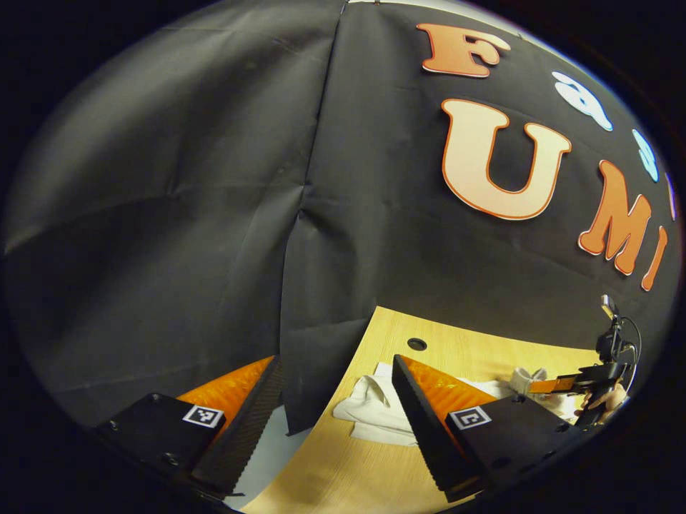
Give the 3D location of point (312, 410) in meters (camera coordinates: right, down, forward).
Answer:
(-0.121, 0.712, 0.734)

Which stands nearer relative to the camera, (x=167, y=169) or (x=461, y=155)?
(x=167, y=169)

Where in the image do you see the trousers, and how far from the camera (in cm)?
(375,410), 31.2 cm

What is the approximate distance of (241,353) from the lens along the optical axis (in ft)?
1.643

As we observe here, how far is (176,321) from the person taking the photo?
1.133ft

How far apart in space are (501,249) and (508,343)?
0.381 metres

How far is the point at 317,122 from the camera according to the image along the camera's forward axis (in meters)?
0.433

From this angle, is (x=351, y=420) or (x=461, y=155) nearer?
(x=351, y=420)

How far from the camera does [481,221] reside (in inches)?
19.44

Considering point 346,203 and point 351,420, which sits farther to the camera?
point 346,203

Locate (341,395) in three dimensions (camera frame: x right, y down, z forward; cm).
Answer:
(-0.1, 29.3, 35.3)

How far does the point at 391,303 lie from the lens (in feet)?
2.205

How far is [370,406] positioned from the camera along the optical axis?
0.321m

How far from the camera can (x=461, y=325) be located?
2.053 ft

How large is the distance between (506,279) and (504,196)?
26.0 cm

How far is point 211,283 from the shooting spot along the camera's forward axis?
400 mm

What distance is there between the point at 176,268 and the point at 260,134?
33.1cm

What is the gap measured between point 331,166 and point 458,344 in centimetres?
64.0
